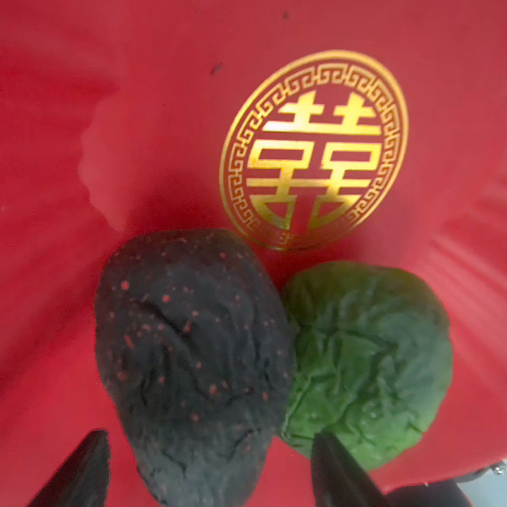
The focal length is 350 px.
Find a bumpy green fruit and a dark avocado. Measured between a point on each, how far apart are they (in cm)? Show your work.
Bumpy green fruit: at (369, 361), depth ≈ 9.3 cm
Dark avocado: at (196, 371), depth ≈ 7.7 cm
Offset in the image plane ≈ 4.6 cm
Depth offset = 9.3 - 7.7 = 1.6 cm
Total distance = √(offset in the image plane² + depth offset²) = √(4.6² + 1.6²) = 4.9 cm
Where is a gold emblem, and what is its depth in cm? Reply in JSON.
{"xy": [313, 149], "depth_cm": 10.5}
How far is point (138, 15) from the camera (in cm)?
7.9
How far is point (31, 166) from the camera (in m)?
0.087
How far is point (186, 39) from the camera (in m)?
0.084
